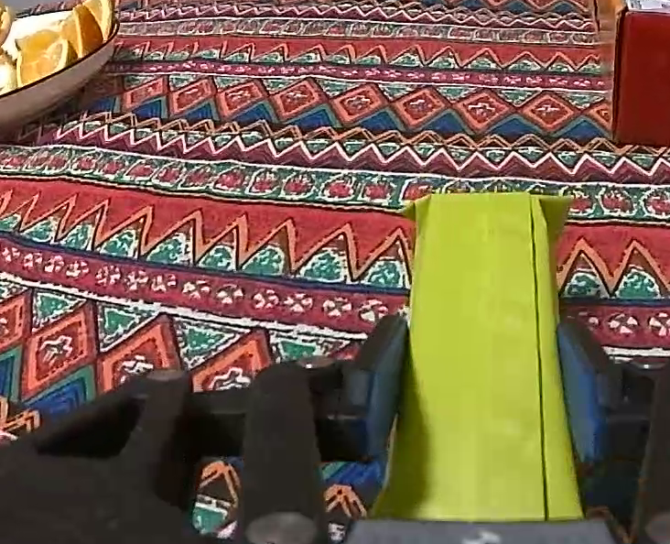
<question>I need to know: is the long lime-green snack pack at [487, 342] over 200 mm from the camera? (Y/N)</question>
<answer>N</answer>
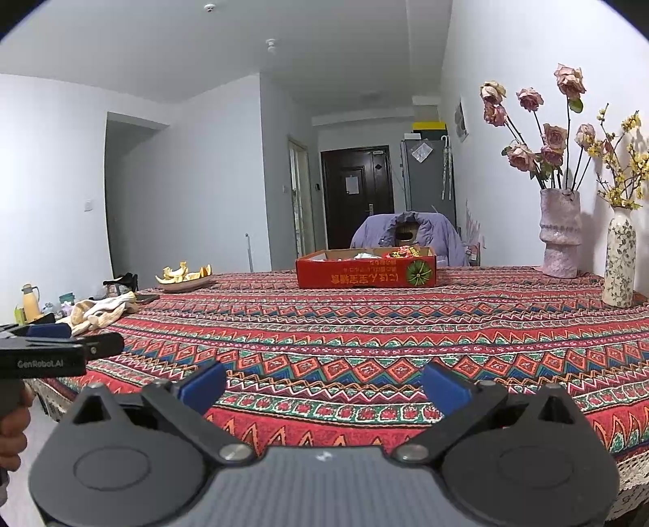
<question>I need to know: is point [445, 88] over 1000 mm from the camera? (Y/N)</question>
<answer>Y</answer>
